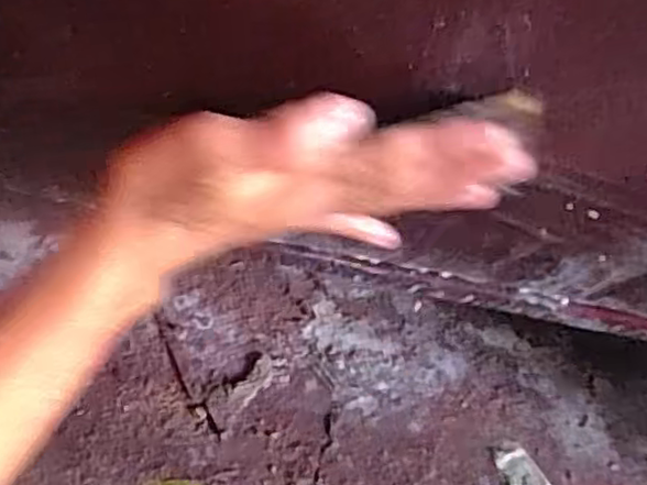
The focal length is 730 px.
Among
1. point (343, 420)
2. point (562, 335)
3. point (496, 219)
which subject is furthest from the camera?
point (562, 335)

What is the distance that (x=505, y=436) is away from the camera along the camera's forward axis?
0.79m

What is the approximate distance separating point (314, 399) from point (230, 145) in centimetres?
51.2

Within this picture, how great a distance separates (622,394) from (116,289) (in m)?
0.66

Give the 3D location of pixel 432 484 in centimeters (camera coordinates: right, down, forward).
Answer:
(10.9, 24.9, 74.2)

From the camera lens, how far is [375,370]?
2.668 ft

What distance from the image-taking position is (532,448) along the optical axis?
0.78 m

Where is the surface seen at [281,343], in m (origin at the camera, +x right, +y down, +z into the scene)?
(-0.050, 0.117, 0.818)

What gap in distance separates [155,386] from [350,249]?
357mm

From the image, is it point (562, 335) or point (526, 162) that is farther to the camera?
point (562, 335)

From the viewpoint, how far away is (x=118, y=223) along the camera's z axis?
1.056 feet

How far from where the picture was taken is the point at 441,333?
84.9 centimetres

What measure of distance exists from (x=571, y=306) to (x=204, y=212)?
28.9 centimetres

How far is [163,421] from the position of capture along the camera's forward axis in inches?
28.95

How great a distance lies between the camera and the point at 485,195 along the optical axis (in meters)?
0.38

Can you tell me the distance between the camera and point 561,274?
0.47 meters

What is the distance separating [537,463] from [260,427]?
0.29m

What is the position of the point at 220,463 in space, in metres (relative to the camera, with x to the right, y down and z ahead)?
(-0.106, 0.228, 0.719)

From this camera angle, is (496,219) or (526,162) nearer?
(526,162)

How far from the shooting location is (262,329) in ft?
2.72

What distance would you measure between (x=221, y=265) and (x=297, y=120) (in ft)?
1.83

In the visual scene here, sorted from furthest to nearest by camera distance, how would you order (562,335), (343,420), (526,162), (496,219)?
(562,335)
(343,420)
(496,219)
(526,162)
